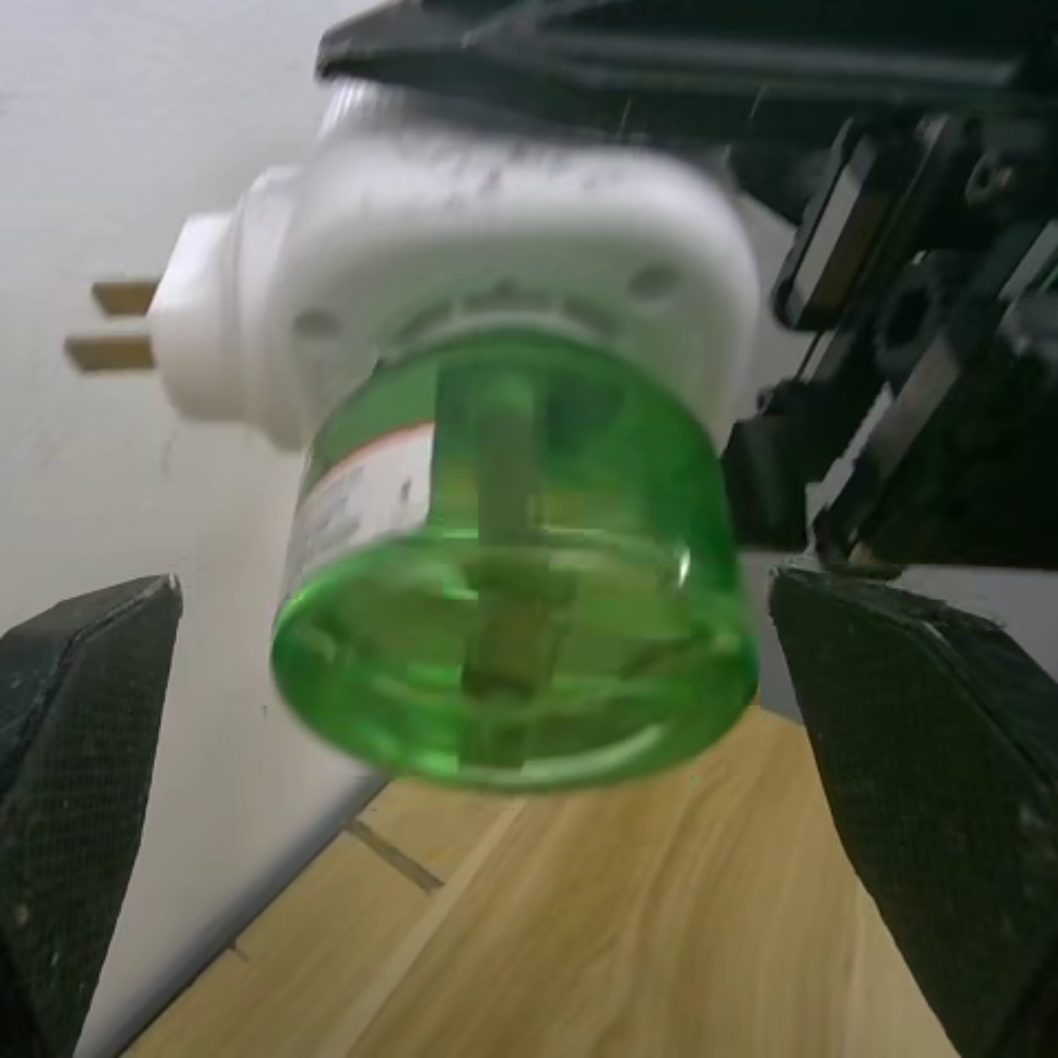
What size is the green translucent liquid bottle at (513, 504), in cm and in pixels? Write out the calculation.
Actual size ≈ 4.6 cm
Edge pixels: (513, 331), (513, 787)
Apparent size = 787 − 331 = 456 px
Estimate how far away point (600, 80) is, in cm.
8.0
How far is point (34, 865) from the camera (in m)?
0.063
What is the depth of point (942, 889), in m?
0.070
